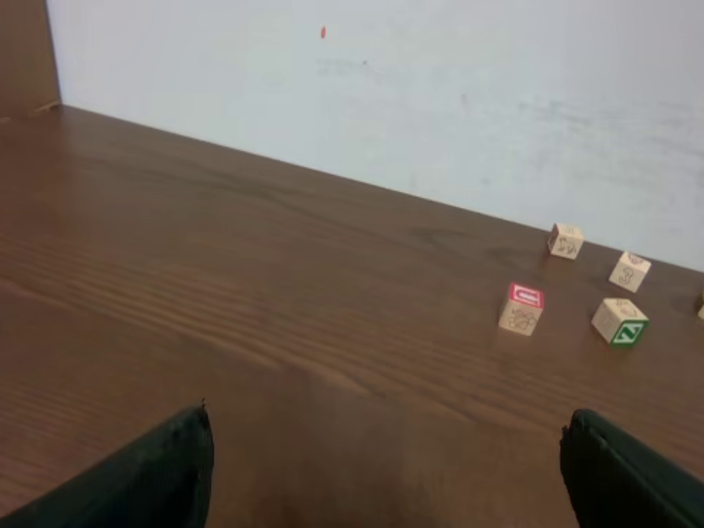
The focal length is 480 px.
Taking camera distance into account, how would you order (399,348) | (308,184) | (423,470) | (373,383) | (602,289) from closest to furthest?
1. (423,470)
2. (373,383)
3. (399,348)
4. (602,289)
5. (308,184)

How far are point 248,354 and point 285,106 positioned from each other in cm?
36.8

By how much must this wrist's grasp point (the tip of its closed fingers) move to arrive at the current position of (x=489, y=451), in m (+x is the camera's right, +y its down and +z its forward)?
(0.082, 0.087, 0.205)

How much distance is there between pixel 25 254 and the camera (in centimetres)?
40.1

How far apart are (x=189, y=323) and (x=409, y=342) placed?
16.8 centimetres

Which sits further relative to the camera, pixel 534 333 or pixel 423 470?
pixel 534 333

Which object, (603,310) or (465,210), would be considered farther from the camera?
(465,210)

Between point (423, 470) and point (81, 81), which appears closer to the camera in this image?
point (423, 470)

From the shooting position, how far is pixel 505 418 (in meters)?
0.324

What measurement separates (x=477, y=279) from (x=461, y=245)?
0.063 meters

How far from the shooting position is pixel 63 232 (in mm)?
434

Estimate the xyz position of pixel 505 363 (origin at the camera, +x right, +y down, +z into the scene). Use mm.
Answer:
(123, 79, 373)

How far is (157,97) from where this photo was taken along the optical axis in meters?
0.645

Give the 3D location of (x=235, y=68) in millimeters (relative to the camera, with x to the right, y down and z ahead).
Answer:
(-142, -241, 596)

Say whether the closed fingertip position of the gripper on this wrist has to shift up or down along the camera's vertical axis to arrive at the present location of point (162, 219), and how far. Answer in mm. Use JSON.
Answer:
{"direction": "up", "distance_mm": 77}

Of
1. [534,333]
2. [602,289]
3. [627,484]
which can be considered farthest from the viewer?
[602,289]

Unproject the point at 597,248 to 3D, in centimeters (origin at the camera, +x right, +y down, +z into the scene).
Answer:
(31.0, -1.9, 57.6)

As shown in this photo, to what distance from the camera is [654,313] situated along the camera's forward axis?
471mm

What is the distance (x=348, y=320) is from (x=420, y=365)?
7.1 centimetres

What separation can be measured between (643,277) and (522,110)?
0.747 ft

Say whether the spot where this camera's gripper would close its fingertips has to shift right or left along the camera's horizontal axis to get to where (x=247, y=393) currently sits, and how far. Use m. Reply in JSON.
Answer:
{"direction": "left", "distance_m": 0.074}

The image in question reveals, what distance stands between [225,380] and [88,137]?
0.444 metres

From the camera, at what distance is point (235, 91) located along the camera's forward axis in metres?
0.612

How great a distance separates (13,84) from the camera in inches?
24.05

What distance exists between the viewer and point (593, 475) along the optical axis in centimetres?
7.9

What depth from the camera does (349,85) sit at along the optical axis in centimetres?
57.0

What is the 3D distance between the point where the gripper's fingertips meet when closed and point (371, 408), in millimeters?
232
